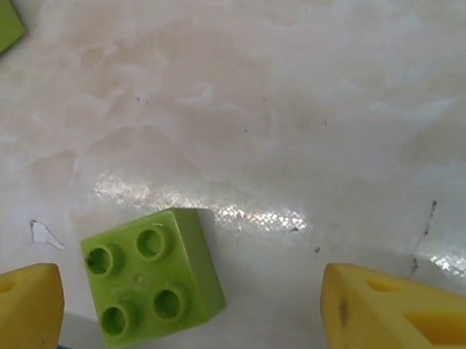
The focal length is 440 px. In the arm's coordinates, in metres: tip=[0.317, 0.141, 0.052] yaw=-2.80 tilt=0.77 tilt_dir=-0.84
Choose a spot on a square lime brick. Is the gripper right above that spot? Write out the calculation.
Square lime brick: pixel (156, 288)
Spot straight below the gripper: (240, 271)
Offset right in the picture ≈ -0.018 m
Offset up in the picture ≈ -0.003 m
Picture right, in the arm's axes = (cos(yaw), sin(yaw)) = (cos(-2.80), sin(-2.80)) = (-0.942, -0.335)
Picture up, in the arm's axes = (-sin(yaw), cos(yaw)) = (0.335, -0.942)
Move = offset right * picture right + offset up * picture up = -0.018 * (-0.942, -0.335) + (-0.003) * (0.335, -0.942) = (0.016, 0.009) m
New position = tip + move = (0.317, 0.141) + (0.016, 0.009) = (0.333, 0.150) m
Length of the move = sqrt(0.016^2 + 0.009^2) = 0.018 m
Lined up (within 0.02 m)? 0.018 < 0.02, so yes
